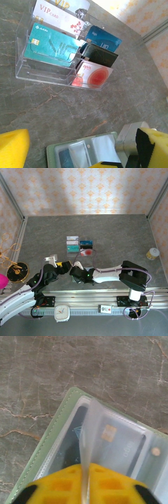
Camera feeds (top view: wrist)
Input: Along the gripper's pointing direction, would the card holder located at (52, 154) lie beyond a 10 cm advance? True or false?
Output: False
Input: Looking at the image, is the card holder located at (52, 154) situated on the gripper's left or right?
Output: Easy: left.
